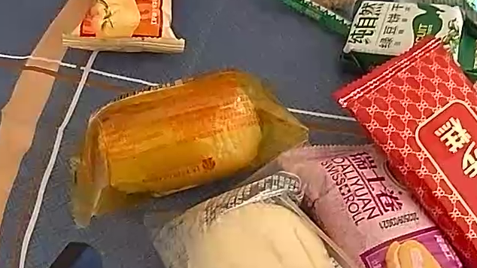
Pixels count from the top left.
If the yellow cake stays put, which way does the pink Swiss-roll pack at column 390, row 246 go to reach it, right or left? Left.
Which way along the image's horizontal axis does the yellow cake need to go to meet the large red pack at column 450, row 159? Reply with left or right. Right.
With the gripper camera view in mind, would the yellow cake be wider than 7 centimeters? No.
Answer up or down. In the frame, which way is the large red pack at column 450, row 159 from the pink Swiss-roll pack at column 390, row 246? Up.
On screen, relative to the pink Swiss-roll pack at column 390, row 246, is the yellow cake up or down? Up.
